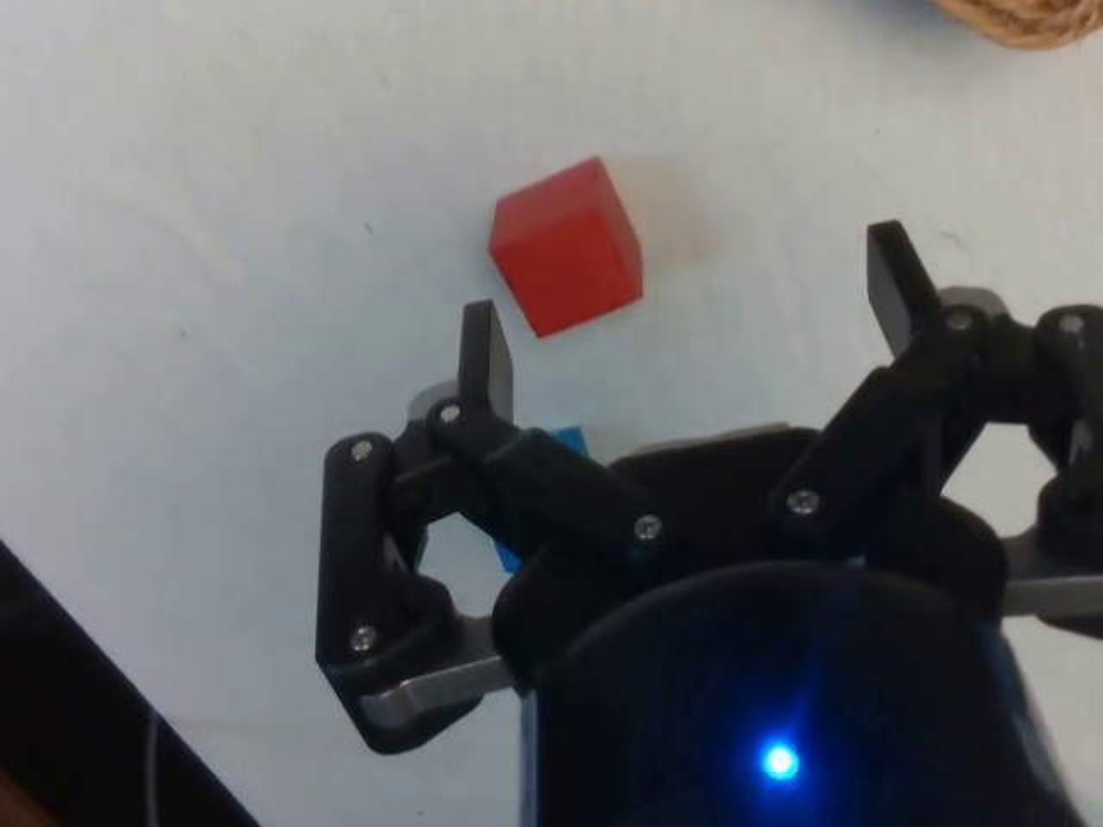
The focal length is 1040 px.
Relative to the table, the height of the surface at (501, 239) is 1.7 inches.
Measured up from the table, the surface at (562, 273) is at 2.0 inches.
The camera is 17.0 inches above the table.
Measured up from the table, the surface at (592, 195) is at 1.6 inches.
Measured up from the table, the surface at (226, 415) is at 0.0 inches.
